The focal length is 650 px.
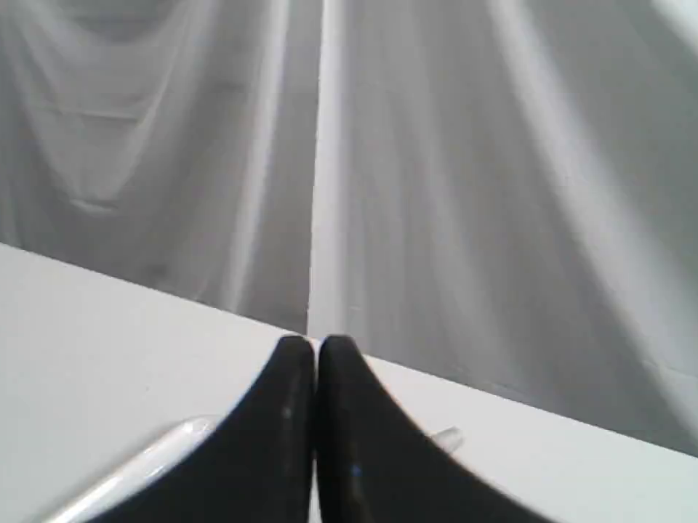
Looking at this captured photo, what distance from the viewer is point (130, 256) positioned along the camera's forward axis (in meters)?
1.253

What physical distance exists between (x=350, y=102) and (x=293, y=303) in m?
0.355

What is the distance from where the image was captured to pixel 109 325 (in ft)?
2.273

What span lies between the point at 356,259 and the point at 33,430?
622 mm

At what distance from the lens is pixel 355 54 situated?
0.963m

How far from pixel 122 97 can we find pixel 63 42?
5.95 inches

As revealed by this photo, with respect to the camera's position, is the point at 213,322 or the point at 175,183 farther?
the point at 175,183

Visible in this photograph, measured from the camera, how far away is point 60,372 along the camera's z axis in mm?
606

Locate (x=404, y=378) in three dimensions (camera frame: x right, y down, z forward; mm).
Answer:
(56, 119, 671)

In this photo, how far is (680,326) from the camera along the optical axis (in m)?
0.915

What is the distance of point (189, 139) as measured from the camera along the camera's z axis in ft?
3.618

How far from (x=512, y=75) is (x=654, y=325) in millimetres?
393

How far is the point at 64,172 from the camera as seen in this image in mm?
1247

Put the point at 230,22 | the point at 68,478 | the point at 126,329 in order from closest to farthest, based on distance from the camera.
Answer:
the point at 68,478 → the point at 126,329 → the point at 230,22

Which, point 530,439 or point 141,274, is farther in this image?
point 141,274

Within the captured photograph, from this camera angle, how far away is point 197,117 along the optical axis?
3.549ft

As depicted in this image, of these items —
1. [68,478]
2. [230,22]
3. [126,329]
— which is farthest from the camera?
[230,22]

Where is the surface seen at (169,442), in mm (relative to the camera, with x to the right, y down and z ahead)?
(-147, 148, 532)

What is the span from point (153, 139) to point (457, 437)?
792 mm

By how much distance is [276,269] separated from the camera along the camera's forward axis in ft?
3.656

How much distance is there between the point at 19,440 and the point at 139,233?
75.0cm

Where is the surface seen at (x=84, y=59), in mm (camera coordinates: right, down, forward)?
(-471, -360, 1134)

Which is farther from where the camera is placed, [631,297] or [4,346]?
[631,297]
